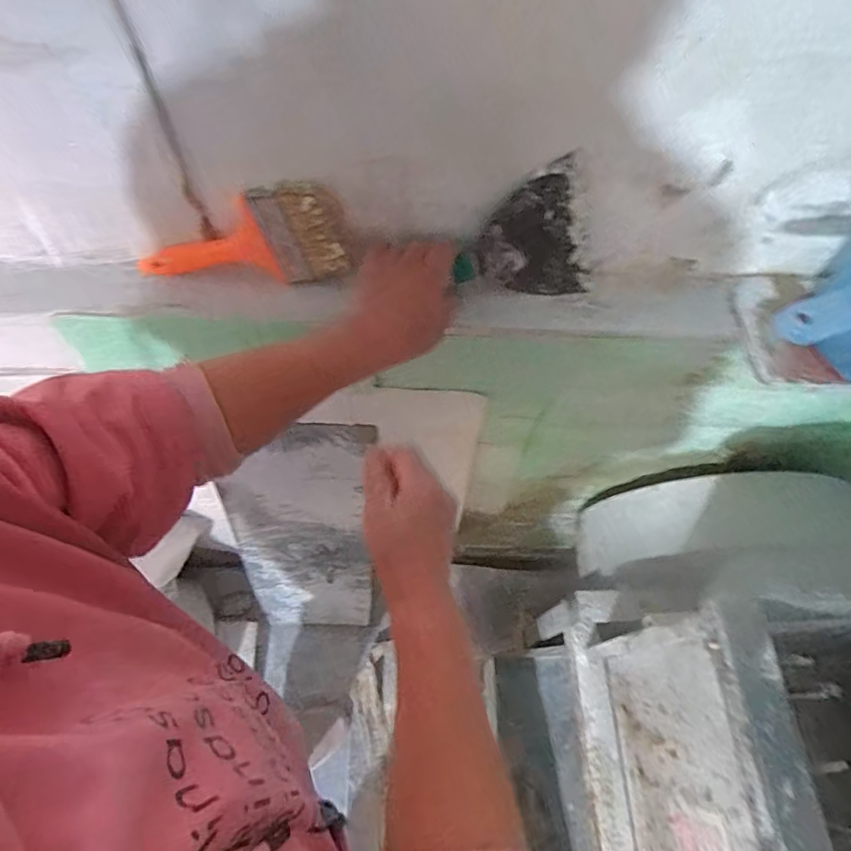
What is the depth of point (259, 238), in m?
0.479
